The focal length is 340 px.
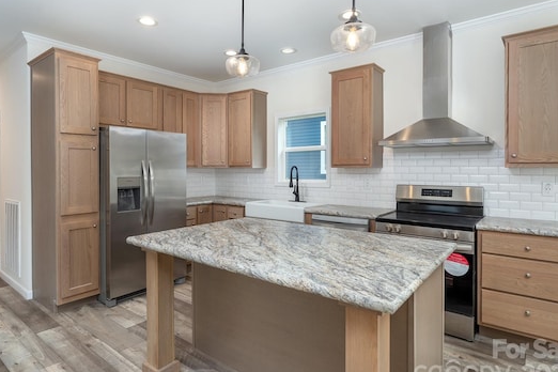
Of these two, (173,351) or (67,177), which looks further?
(67,177)

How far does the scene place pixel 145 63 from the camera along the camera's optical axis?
4283 millimetres

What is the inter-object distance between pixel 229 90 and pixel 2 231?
3.44 m

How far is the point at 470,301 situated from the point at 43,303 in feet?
12.4

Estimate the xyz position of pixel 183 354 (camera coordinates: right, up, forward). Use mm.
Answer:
(-677, -1180, 2428)

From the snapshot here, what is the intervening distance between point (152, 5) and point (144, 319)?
2679 millimetres

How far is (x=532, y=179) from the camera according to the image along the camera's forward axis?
297cm

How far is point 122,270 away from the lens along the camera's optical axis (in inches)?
132

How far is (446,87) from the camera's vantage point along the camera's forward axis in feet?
10.7

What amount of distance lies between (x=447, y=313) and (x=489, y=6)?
2536 mm

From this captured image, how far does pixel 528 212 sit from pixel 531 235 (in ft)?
1.82

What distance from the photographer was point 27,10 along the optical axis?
8.88ft

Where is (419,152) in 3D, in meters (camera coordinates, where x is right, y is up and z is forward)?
(1.39, 0.34, 3.50)

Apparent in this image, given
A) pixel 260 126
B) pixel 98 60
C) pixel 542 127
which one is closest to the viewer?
pixel 542 127

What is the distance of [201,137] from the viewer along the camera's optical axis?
189 inches

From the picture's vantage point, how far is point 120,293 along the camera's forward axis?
334 centimetres

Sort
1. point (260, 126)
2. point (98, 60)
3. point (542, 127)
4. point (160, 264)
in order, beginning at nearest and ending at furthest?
1. point (160, 264)
2. point (542, 127)
3. point (98, 60)
4. point (260, 126)

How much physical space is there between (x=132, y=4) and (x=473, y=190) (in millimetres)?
3347

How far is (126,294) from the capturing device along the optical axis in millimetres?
3411

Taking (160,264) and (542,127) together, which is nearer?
(160,264)

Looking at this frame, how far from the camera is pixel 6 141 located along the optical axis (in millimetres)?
3771

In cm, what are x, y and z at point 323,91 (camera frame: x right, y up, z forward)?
(53, 116, 419)

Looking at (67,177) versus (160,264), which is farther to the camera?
(67,177)
